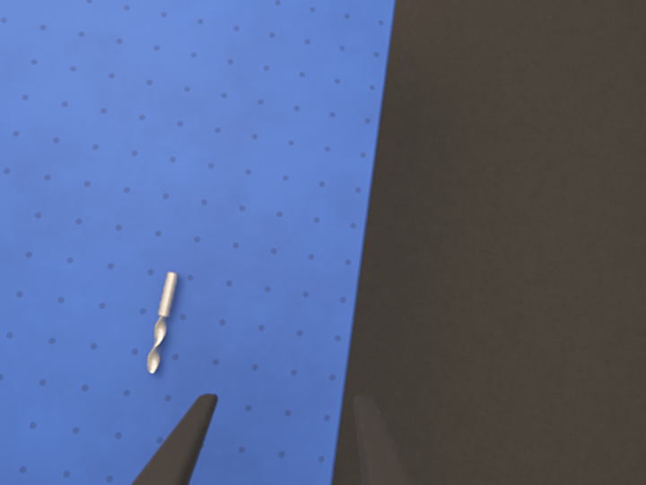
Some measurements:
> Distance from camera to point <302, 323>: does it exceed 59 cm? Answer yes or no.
no
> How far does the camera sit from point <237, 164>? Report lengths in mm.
around 333 mm
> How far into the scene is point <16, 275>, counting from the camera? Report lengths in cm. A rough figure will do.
around 31 cm
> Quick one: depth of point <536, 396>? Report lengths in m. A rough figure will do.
around 0.99 m
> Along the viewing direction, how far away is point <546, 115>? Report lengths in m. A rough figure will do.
around 1.08 m
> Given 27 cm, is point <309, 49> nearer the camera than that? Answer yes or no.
no
